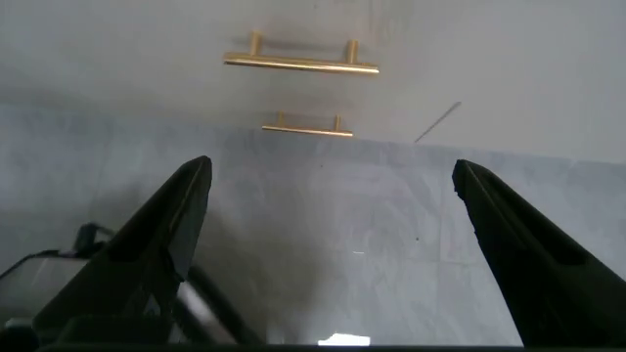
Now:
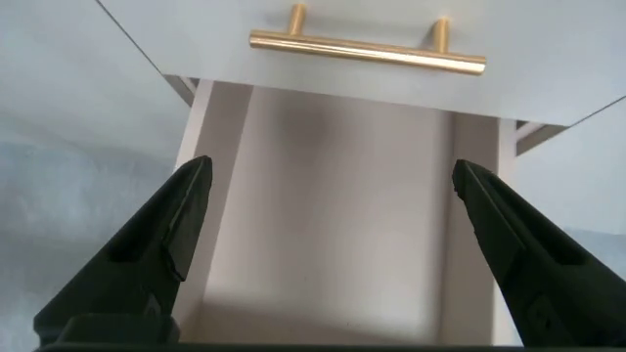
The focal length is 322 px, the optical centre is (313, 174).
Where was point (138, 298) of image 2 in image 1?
on the gripper
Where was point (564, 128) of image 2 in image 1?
out of view
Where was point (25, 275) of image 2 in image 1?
out of view
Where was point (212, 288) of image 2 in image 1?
hidden
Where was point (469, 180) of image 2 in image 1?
on the gripper
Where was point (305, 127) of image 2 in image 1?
hidden
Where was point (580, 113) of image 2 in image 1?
out of view
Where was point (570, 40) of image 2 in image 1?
out of view
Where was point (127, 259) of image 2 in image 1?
on the gripper
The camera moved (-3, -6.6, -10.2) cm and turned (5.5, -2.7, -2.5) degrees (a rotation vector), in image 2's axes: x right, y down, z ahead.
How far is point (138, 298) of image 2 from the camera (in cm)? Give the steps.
Match in image 1: it moves with the camera, so can't triangulate
Estimated depth ≈ 7.3 cm
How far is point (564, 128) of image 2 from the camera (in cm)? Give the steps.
Match in image 1: out of view, so can't triangulate
Estimated depth ≈ 28.1 cm
